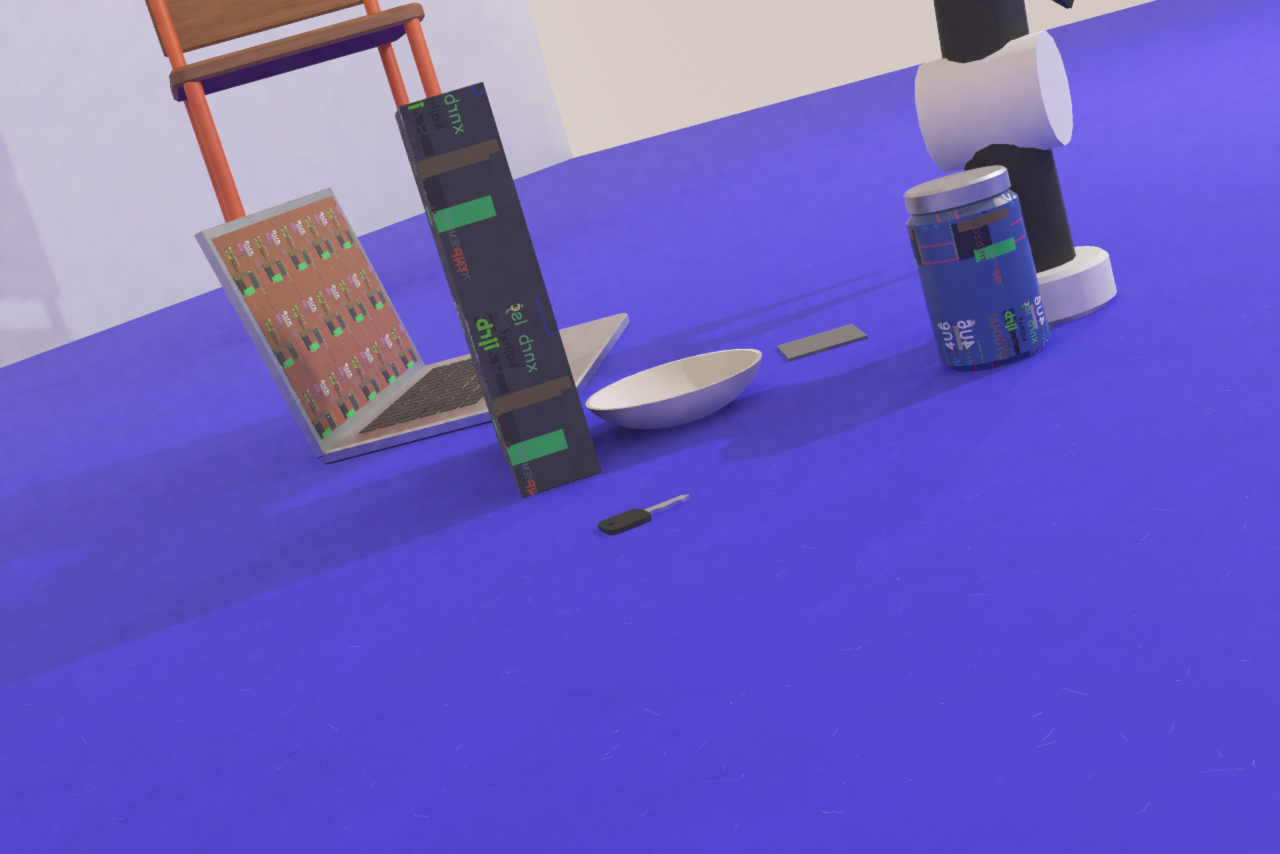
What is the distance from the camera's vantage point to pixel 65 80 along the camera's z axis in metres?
4.12

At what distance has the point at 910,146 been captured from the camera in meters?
2.63

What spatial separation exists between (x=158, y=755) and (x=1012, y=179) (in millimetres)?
668

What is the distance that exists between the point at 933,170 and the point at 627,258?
1.460ft

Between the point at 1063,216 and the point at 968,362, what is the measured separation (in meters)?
0.16

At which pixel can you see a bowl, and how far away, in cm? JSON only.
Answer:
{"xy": [674, 385], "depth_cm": 118.5}

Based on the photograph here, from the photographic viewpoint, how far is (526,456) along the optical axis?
102.9 cm

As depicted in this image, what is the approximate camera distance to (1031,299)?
3.288ft

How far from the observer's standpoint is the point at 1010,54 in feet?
3.44

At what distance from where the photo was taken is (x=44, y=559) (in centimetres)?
130.3

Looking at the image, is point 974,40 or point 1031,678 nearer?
point 1031,678

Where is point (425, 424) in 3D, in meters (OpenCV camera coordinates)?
(-0.182, -0.002, 1.333)

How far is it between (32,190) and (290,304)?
9.496 ft

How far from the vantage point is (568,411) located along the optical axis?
3.374ft

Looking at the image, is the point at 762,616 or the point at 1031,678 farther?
the point at 762,616

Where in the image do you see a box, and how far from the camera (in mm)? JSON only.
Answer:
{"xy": [497, 287], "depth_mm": 1007}

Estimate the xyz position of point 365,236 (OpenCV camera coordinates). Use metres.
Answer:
(-0.862, -0.598, 4.925)

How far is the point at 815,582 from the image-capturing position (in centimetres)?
71.9
